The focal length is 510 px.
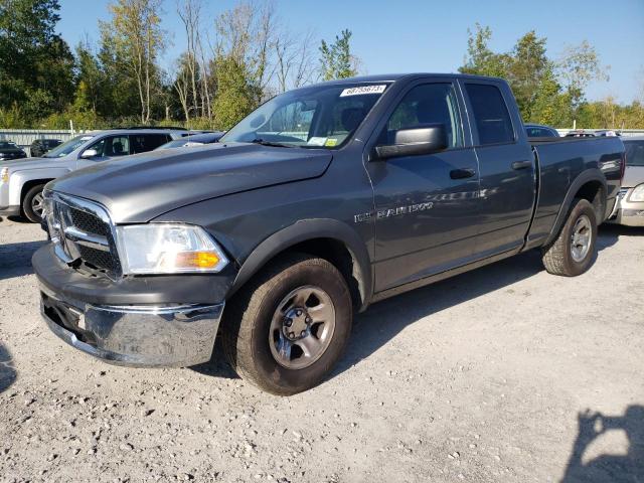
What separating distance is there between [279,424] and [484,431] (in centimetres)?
111

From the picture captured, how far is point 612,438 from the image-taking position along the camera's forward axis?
8.67ft

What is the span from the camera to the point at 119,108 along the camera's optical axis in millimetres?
42719

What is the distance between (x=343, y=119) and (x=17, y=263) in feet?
15.8

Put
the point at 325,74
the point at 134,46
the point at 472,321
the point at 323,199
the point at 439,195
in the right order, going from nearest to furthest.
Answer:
the point at 323,199, the point at 439,195, the point at 472,321, the point at 325,74, the point at 134,46

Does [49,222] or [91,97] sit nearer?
[49,222]

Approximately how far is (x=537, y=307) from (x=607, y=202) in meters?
2.02

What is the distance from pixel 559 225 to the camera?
5051 mm

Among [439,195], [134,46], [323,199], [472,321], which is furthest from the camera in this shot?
[134,46]

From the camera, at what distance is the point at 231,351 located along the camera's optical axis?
9.23 ft

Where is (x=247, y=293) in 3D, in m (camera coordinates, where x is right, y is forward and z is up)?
(-0.41, 2.75, -0.28)

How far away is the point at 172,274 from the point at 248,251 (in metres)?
0.40

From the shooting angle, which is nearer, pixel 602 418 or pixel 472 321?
pixel 602 418

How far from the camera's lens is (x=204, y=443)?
262 centimetres

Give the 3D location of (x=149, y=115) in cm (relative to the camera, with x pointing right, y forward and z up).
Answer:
(-1399, 4125, 1024)

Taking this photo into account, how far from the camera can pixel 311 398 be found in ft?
9.98

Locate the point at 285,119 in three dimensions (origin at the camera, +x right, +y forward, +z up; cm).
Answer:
(-28, 391, 94)

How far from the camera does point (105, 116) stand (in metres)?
42.1

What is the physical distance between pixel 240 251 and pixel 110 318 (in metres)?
0.71

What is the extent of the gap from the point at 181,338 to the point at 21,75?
44789 millimetres

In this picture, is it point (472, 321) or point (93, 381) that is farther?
point (472, 321)

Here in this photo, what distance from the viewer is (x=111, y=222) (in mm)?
2502

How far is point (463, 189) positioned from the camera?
12.4 ft
